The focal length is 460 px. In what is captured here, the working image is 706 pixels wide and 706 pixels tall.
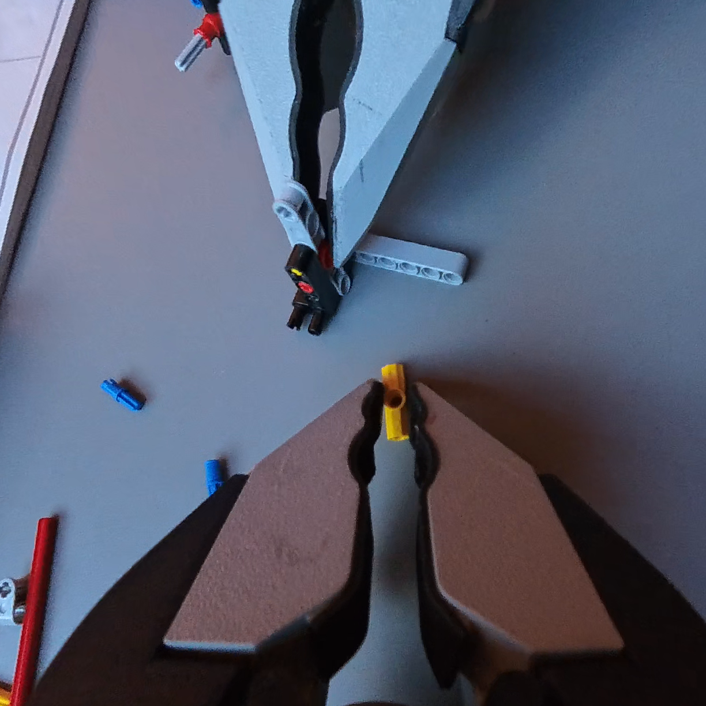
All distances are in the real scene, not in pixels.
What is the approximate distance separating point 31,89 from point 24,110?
13 millimetres

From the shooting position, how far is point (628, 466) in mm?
127

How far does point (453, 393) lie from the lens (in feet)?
0.493

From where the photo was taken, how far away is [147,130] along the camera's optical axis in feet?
0.760

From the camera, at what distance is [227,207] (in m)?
0.204

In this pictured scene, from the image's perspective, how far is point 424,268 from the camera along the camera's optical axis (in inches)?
6.59

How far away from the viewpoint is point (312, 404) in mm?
161

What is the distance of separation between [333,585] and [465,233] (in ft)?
0.451

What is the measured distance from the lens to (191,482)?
0.161 meters

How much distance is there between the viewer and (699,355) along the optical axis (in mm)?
135

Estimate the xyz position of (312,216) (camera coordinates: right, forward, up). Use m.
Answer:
(-0.010, 0.143, 0.037)

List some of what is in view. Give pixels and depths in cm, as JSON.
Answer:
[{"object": "small yellow connector", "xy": [394, 402], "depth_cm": 15.0}, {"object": "pale grey holed beam", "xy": [410, 267], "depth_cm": 17.0}, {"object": "grey table", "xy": [683, 237], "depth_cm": 15.1}]

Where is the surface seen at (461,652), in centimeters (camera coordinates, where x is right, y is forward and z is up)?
(1.7, 6.2, -4.6)
